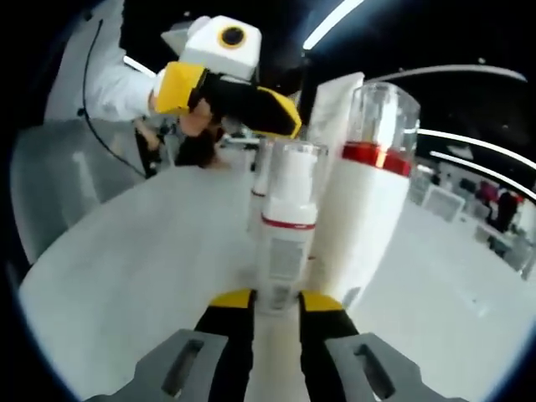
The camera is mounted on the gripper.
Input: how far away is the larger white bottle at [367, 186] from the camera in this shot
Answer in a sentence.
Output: I'd say 8.2 centimetres.
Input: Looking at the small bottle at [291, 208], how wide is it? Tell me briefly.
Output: 2.4 centimetres
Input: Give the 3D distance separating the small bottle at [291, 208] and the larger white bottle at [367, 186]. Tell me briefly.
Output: Estimated: 4.2 centimetres.
